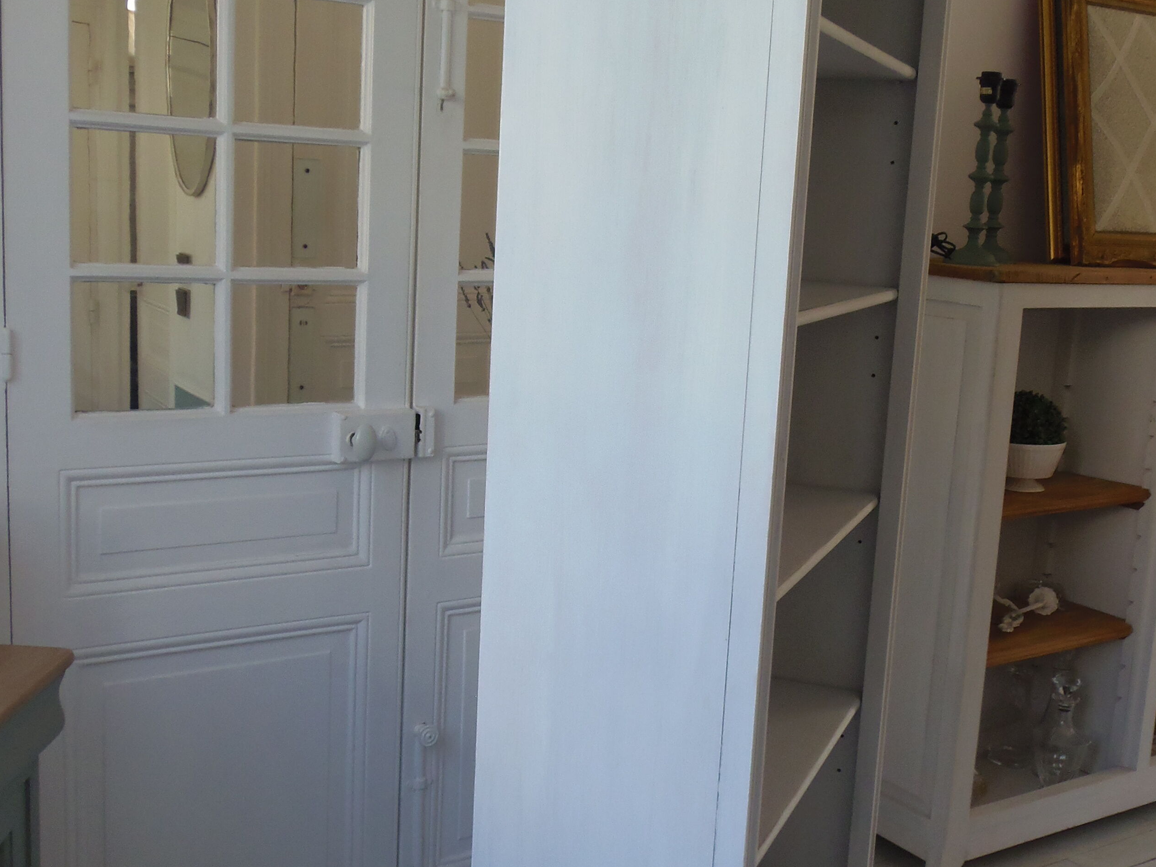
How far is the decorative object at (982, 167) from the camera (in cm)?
285.3
